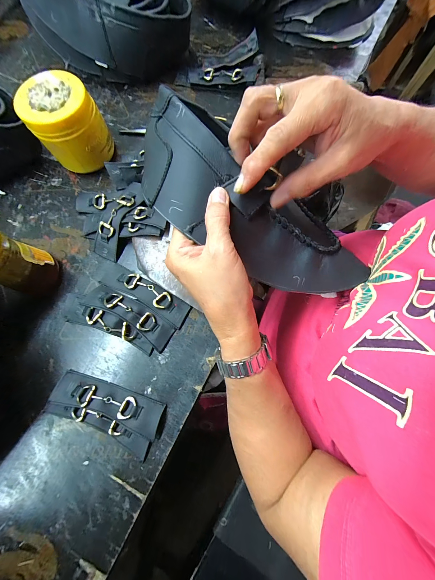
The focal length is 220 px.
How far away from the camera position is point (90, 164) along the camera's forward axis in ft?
1.155

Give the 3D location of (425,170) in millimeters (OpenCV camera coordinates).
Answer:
(221, -127, 234)

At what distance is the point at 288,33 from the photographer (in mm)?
413

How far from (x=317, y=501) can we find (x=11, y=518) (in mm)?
340

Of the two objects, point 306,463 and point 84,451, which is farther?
point 84,451

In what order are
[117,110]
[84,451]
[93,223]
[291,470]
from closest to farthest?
[291,470] → [84,451] → [93,223] → [117,110]

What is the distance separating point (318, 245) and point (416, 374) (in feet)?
0.411

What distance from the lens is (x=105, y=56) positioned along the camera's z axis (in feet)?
1.227

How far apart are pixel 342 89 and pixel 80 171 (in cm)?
38.0

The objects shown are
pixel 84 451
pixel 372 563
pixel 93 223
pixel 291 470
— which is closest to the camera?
pixel 372 563

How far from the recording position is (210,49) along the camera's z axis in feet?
1.410

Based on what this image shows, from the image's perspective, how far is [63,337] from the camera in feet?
1.000

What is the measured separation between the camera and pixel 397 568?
0.389ft

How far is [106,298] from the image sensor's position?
299 mm

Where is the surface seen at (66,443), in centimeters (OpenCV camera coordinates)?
(-18.8, 19.1, 27.4)

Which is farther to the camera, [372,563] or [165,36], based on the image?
[165,36]

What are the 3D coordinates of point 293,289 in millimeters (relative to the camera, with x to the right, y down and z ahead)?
(75, -1, 215)

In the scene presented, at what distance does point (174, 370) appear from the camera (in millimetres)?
292

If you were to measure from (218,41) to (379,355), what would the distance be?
620 millimetres

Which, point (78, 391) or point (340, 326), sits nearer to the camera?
point (340, 326)

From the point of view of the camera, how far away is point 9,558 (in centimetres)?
24.5

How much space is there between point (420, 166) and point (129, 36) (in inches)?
18.48

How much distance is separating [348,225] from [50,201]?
795 millimetres
